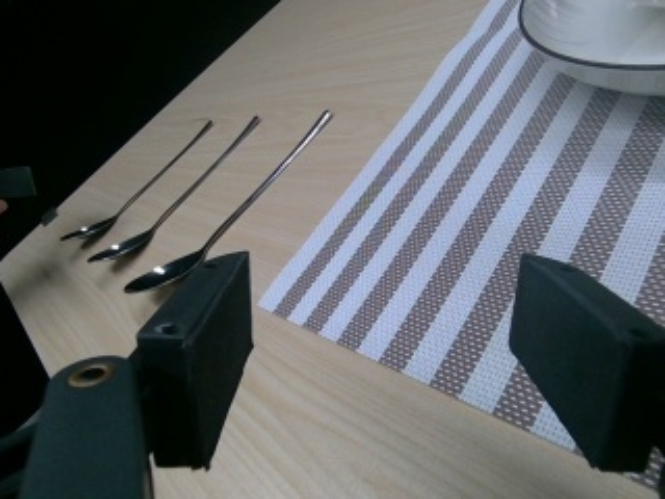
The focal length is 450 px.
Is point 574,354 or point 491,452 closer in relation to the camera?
point 574,354

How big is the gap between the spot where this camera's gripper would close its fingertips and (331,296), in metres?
0.090

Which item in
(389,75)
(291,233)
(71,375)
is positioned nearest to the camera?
(71,375)

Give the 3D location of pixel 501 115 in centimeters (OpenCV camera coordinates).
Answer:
(8.4, -6.6, 22.1)

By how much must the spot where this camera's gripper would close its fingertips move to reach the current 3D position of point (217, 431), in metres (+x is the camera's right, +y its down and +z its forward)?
(-0.030, 0.025, -0.034)

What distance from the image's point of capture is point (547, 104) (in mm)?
207

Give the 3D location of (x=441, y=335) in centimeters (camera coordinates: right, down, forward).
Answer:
(3.8, 3.0, 15.7)

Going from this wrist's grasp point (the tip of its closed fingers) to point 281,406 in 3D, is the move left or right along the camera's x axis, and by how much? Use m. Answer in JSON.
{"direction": "left", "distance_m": 0.030}

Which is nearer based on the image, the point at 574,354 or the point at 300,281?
the point at 574,354

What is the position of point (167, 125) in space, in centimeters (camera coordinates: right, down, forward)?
(-21.1, -15.9, 58.0)

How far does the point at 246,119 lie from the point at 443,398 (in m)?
0.353

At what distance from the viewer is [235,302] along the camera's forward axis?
9.1 cm

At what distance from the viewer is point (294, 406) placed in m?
0.170

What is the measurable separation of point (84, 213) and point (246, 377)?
1.327 ft

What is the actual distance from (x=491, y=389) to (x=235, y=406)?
0.342 ft

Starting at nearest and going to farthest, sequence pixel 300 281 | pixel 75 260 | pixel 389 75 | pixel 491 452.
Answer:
1. pixel 491 452
2. pixel 300 281
3. pixel 389 75
4. pixel 75 260

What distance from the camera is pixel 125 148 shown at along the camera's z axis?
2.012 feet

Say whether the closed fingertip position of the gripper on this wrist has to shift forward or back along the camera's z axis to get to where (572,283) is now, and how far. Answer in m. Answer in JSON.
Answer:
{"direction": "back", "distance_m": 0.031}

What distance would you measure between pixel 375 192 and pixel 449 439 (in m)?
0.134

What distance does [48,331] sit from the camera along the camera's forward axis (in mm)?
338

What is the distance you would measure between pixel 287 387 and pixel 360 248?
71 millimetres

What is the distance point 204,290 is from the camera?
3.31 inches

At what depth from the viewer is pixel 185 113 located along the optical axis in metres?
0.572

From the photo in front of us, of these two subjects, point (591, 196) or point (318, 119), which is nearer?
point (591, 196)

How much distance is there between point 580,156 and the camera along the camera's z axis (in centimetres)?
17.6

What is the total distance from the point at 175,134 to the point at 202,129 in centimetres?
6.9

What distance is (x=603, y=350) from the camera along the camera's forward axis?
68mm
